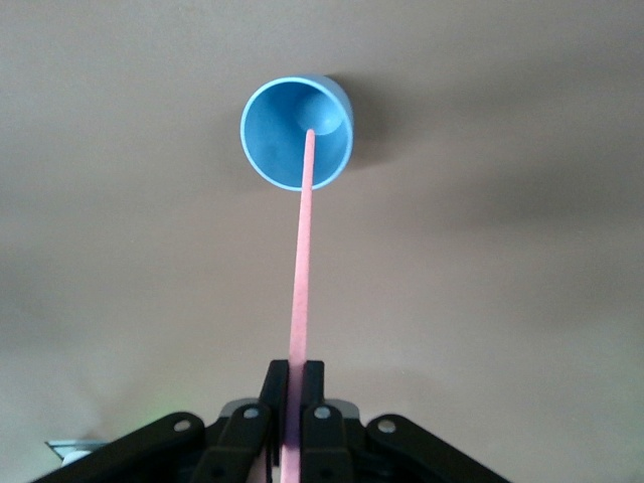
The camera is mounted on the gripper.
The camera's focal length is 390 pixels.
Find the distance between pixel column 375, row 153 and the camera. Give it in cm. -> 37.2 cm or so.
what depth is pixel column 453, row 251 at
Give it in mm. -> Around 411 mm.
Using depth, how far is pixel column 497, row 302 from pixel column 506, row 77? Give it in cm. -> About 23.7 cm, straight-line.
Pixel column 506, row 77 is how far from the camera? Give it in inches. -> 12.8 in, roughly.
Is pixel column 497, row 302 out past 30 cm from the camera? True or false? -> True.
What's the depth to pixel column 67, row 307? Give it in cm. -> It's about 53.4 cm away.
